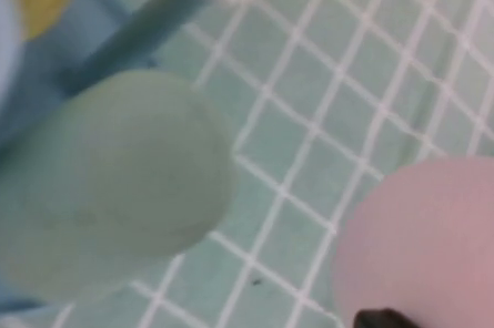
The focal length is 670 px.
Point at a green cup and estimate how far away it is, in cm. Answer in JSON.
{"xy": [100, 185], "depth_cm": 19.3}
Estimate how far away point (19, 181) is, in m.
0.22
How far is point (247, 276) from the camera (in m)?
0.37
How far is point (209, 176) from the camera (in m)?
0.21
